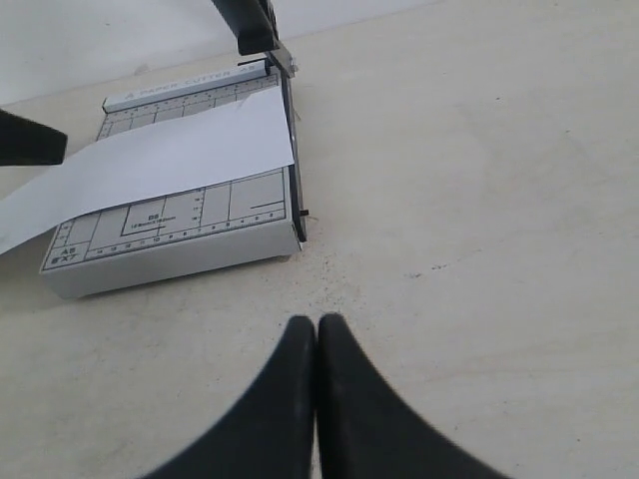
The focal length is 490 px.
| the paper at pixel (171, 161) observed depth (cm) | 39.9 |
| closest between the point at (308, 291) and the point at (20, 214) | point at (308, 291) |
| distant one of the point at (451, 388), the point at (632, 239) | point at (632, 239) |
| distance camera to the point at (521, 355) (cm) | 26.6 |
